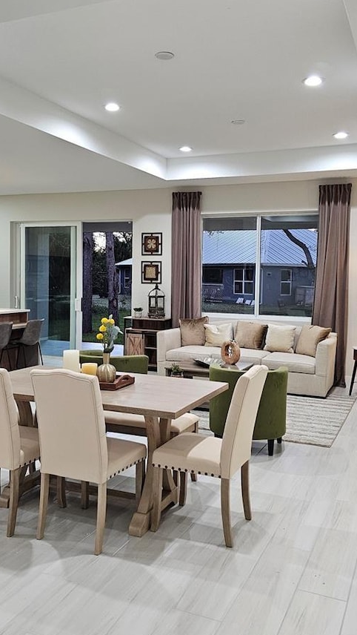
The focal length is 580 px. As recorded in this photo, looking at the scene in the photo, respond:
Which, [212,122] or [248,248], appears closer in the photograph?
[212,122]

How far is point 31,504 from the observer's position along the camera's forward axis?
357 centimetres

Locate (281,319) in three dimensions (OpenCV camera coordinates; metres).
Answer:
(1.42, 0.02, 8.05)

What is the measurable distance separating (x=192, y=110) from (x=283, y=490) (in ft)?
11.3

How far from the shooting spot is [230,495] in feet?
12.5

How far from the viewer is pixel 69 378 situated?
2899 mm

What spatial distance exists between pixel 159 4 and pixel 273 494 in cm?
305

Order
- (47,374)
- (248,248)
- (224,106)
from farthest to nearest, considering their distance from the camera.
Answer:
(248,248), (224,106), (47,374)

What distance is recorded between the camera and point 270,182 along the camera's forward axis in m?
7.83

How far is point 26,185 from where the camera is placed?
333 inches

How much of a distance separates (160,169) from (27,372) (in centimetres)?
432

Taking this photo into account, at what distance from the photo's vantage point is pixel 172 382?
3.84 metres

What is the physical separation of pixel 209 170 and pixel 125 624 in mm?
6093

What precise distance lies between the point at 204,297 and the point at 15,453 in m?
5.70

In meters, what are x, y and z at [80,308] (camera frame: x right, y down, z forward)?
(-1.56, -0.15, 9.30)

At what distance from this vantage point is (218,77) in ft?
14.7

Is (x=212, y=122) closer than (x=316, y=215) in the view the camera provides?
Yes

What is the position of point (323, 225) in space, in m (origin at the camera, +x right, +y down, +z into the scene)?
(1.86, -1.18, 7.48)

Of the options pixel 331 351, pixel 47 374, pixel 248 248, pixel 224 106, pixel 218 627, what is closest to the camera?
pixel 218 627

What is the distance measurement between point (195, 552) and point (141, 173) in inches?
204

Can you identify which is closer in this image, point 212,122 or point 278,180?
point 212,122

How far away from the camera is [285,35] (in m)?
3.68

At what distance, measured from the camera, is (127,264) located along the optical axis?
10221 millimetres
